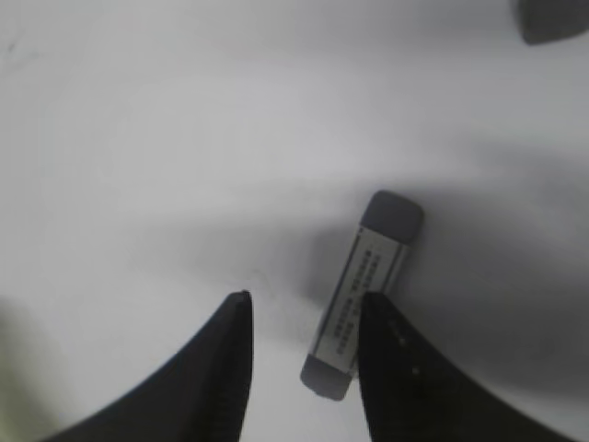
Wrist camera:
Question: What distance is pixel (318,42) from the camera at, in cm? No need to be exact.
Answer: Looks like 13 centimetres.

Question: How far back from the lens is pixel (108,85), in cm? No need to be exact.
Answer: About 16 centimetres.

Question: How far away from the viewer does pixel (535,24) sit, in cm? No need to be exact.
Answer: Its depth is about 11 centimetres.

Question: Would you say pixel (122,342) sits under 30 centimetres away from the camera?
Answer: yes

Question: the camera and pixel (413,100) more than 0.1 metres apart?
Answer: yes

